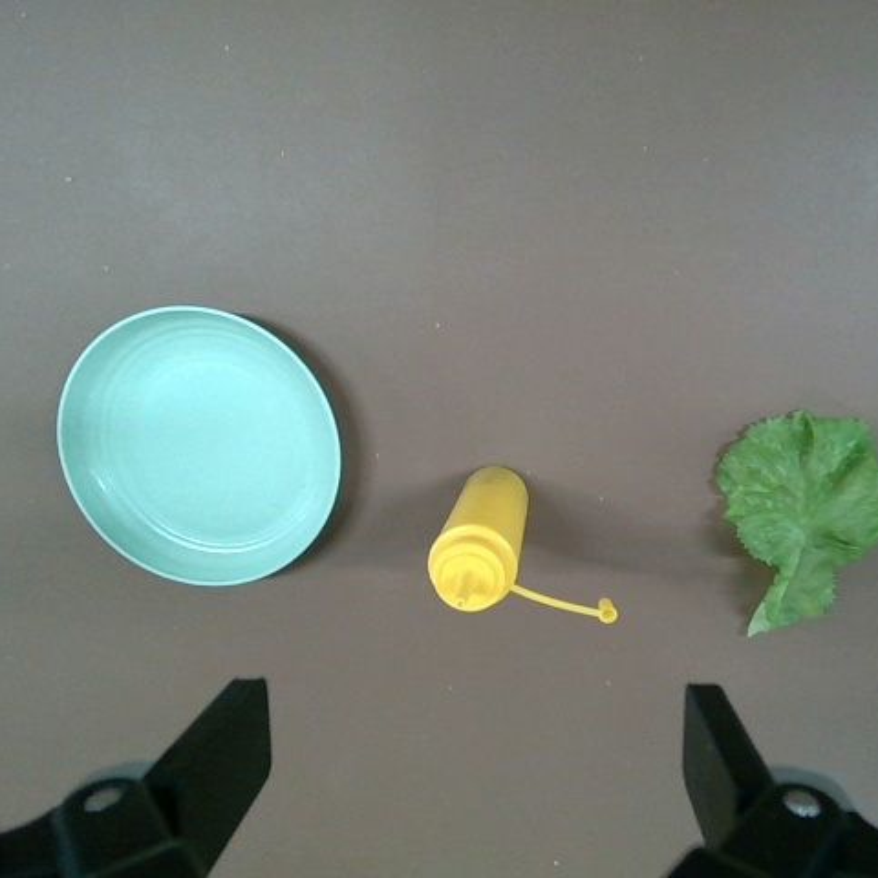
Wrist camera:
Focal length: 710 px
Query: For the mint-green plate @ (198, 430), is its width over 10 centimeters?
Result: yes
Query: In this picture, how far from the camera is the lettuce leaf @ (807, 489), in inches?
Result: about 19.3 inches
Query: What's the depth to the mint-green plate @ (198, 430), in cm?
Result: about 50.3 centimeters
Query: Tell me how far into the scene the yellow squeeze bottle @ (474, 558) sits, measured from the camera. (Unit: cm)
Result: about 36.3 centimeters
